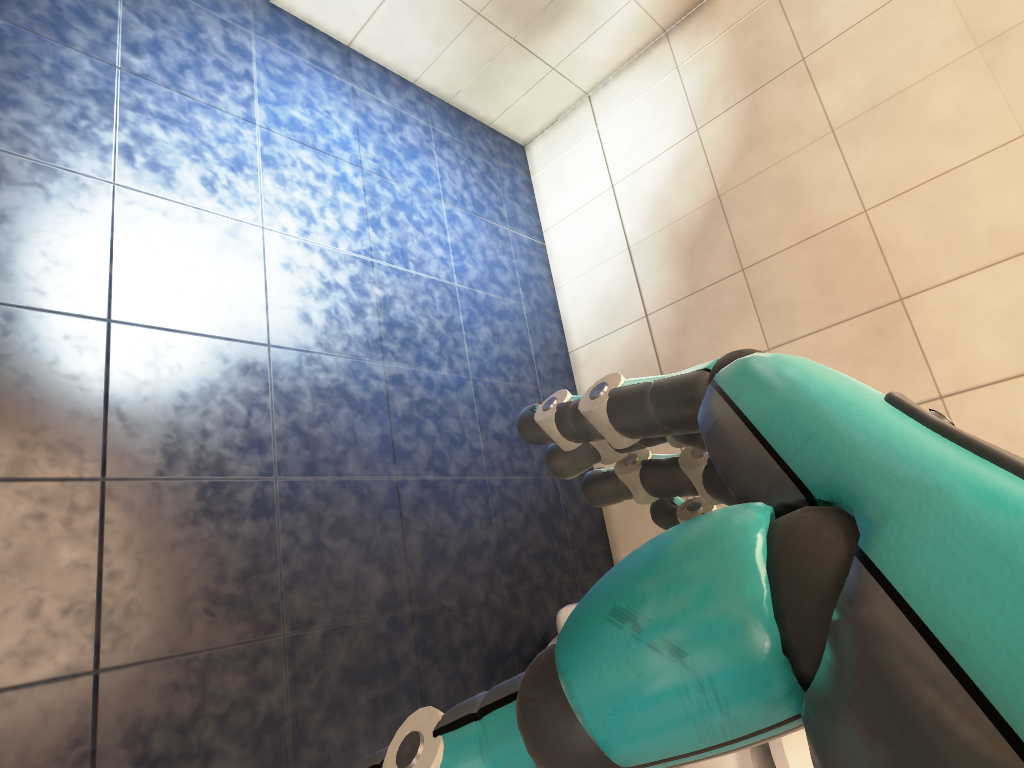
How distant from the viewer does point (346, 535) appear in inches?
51.89

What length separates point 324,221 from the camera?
1.572m

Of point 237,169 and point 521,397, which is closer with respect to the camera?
point 237,169

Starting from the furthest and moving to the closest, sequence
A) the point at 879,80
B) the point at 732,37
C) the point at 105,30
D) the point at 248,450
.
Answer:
the point at 732,37, the point at 879,80, the point at 105,30, the point at 248,450

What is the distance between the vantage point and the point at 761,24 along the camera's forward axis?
1794mm

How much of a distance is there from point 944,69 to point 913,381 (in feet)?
2.469

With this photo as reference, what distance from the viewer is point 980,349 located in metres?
1.351

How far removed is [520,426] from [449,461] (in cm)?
148.5

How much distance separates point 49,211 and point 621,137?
166.8 cm

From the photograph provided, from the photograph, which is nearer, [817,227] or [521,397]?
[817,227]

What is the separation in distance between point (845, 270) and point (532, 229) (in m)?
1.096

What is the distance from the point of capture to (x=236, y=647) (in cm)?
109.2

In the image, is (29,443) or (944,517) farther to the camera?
(29,443)

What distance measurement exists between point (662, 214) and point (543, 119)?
2.255ft

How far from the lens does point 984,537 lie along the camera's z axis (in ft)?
0.146

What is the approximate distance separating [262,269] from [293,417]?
0.355 metres

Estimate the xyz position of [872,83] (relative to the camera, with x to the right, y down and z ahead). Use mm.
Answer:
(927, -772, 1565)

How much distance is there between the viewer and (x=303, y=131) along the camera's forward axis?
1625 mm

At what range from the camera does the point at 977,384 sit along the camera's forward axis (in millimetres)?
1348

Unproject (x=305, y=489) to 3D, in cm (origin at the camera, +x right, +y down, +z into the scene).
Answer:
(-43.6, 22.3, 128.7)

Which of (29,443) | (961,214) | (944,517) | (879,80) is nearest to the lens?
(944,517)

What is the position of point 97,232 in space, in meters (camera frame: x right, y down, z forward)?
(-0.791, -0.289, 1.162)

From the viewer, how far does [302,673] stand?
1.157 metres
